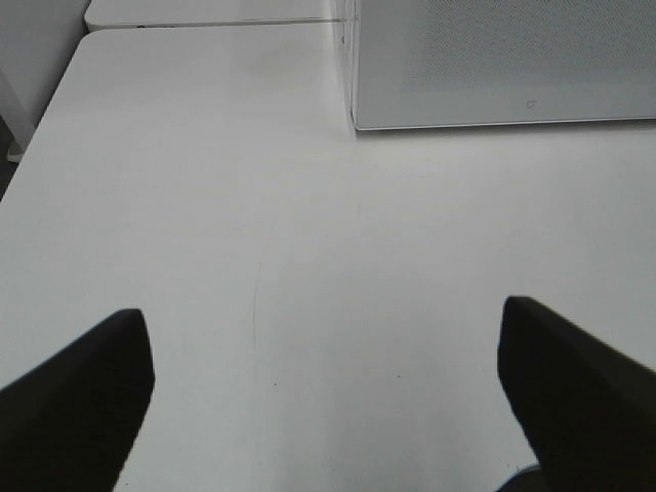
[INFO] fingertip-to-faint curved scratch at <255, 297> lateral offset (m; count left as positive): 0.054
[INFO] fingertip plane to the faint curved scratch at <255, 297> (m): 0.264
